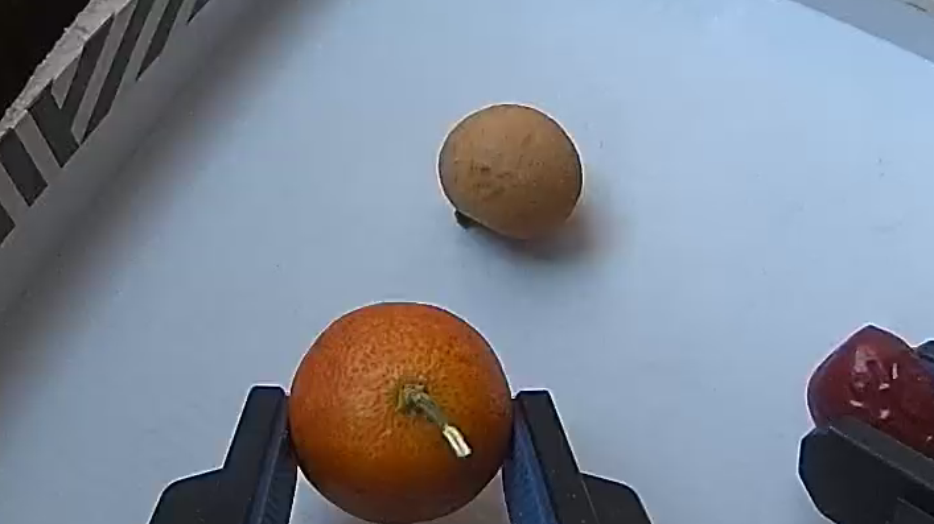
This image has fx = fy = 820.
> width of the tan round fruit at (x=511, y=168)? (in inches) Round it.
Roughly 1 in.
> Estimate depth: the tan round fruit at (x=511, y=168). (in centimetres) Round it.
Roughly 15 cm.
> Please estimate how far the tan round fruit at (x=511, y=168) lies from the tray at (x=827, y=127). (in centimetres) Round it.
Roughly 10 cm.
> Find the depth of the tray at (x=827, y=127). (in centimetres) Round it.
Roughly 19 cm.
